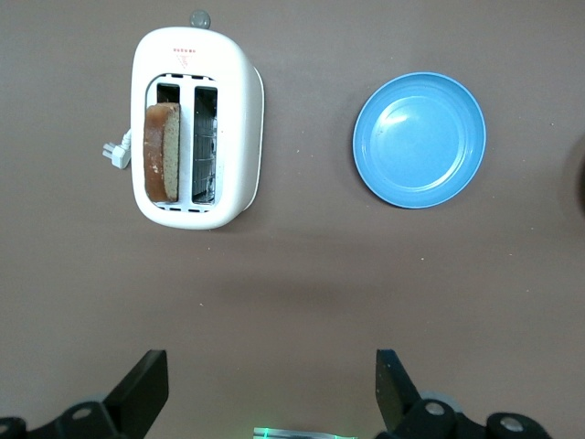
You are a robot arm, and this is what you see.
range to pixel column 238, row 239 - 58.0 cm
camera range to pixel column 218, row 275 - 59.3 cm
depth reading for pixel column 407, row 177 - 54.9 cm
